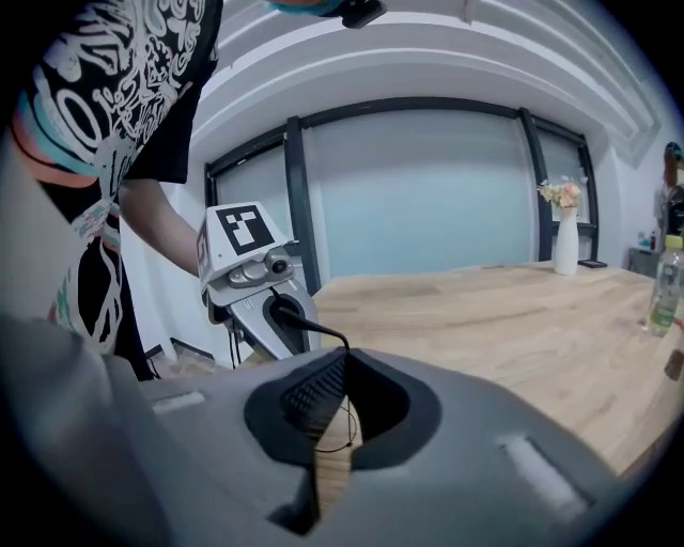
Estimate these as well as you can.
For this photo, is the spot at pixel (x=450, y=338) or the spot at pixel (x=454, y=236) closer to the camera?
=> the spot at pixel (x=450, y=338)
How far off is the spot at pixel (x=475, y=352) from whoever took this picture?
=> 18.0 centimeters
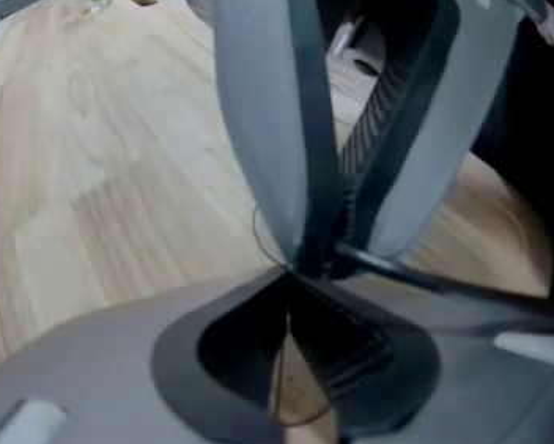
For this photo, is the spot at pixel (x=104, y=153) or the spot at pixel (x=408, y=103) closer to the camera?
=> the spot at pixel (x=408, y=103)
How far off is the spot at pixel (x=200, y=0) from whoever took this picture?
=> 193.0 centimeters
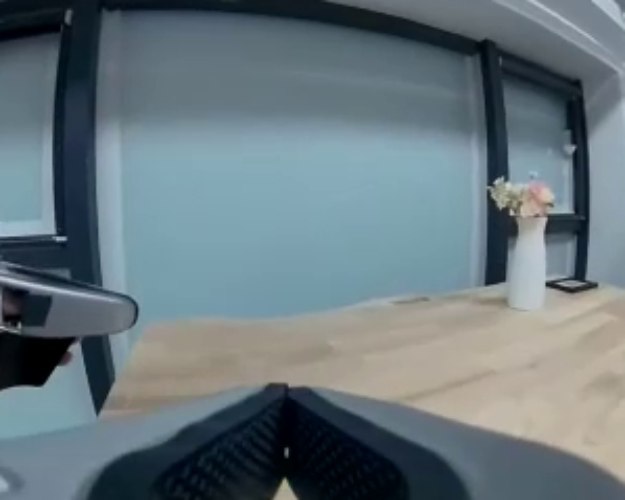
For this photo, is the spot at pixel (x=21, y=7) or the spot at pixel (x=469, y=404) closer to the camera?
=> the spot at pixel (x=469, y=404)
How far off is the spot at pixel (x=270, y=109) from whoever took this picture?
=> 106.5 centimeters
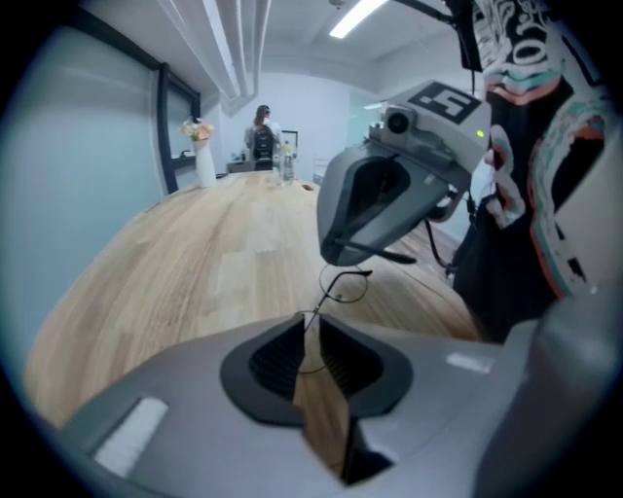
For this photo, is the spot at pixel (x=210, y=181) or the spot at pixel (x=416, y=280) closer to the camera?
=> the spot at pixel (x=416, y=280)
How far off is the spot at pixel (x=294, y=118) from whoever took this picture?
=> 240.6 centimeters
